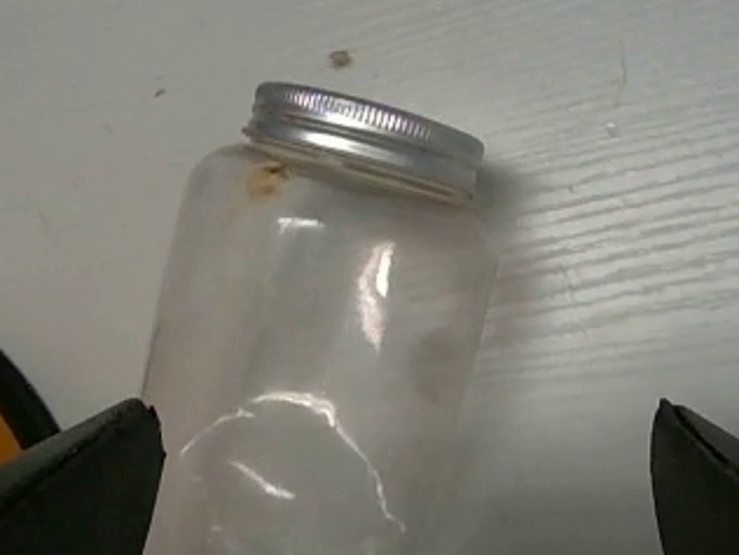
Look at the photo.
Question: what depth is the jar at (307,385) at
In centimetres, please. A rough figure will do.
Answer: 24

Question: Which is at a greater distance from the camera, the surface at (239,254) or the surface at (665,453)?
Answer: surface at (239,254)

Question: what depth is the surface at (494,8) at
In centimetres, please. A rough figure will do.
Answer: 24

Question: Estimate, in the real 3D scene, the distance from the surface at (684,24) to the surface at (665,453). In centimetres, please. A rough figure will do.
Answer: 13

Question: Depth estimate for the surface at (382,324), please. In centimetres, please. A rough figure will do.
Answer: 24

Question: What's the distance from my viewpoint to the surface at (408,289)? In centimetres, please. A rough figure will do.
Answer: 24

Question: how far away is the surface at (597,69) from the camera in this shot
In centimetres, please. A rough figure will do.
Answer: 23

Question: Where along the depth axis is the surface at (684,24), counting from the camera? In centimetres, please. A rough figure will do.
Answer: 22

